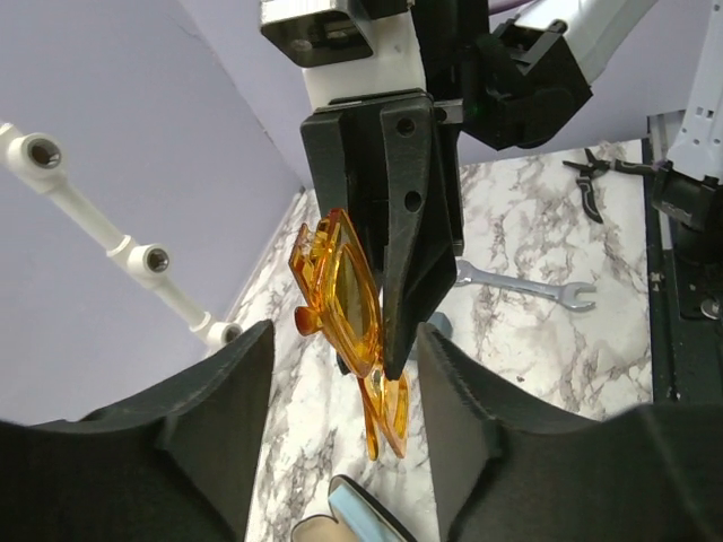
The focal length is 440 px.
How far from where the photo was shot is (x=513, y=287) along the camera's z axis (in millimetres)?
640

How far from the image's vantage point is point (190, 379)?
9.4cm

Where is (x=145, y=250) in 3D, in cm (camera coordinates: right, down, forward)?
(-25.0, -3.0, 50.1)

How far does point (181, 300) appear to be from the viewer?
55.9 centimetres

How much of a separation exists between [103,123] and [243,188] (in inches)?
11.97

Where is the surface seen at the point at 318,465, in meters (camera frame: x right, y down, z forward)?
(-0.064, 0.254, 0.591)

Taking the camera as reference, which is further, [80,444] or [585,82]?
[585,82]

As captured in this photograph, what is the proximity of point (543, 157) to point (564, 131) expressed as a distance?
61mm

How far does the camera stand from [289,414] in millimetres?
666

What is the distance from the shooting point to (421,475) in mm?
526

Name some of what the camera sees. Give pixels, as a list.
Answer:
- sunglasses [351,306]

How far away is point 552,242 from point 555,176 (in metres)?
0.15

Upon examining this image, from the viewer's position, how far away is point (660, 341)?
1.670 feet

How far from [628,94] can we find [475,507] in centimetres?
83.7

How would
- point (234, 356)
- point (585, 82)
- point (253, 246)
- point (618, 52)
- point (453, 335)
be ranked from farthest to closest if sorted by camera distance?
point (253, 246)
point (618, 52)
point (453, 335)
point (585, 82)
point (234, 356)

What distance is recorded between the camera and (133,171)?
0.74m

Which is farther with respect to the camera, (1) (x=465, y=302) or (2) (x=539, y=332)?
(1) (x=465, y=302)

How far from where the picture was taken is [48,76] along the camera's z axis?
632 millimetres
